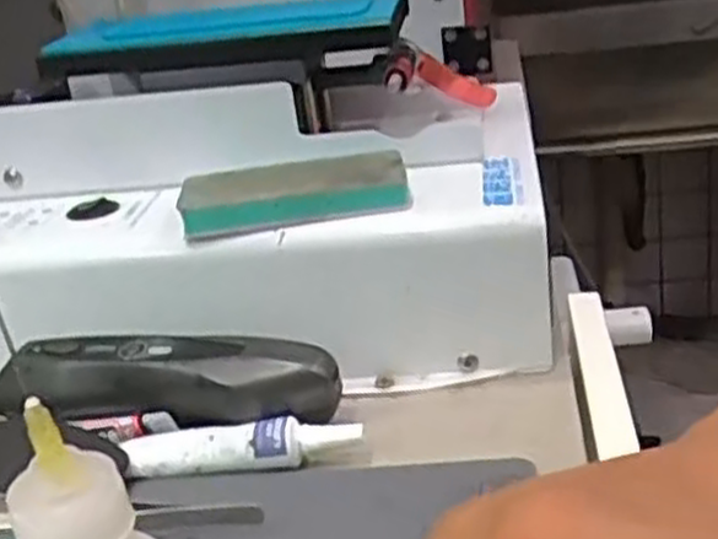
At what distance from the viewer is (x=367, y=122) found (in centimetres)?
52.1

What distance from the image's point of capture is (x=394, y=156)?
414 millimetres

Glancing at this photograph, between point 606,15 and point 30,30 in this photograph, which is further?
point 606,15

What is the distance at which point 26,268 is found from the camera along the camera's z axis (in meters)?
0.403

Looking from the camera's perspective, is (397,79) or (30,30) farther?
(30,30)

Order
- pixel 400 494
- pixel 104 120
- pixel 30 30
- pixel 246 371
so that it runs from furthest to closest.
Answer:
pixel 30 30 > pixel 104 120 > pixel 246 371 > pixel 400 494

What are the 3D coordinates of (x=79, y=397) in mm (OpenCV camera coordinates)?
(-109, 50, 383)

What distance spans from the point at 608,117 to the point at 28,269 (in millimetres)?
1326

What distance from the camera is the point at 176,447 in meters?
0.354

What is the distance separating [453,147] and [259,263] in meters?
0.105

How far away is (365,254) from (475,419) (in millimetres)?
78

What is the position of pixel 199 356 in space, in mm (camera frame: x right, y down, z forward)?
(-62, 34, 379)

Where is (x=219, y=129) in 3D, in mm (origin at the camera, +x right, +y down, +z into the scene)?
(-65, -65, 456)

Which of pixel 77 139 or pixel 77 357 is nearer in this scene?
pixel 77 357

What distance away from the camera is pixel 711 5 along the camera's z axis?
1217 mm

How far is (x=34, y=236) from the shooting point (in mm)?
425

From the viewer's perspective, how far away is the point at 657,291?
2.111 metres

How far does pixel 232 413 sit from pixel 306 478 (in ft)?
0.134

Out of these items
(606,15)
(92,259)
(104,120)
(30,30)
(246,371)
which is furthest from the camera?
(606,15)

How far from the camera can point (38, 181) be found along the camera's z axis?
0.474m

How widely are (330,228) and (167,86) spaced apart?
12.6 cm

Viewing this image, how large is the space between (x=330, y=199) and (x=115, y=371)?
0.350ft

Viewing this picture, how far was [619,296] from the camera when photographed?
2.105 m
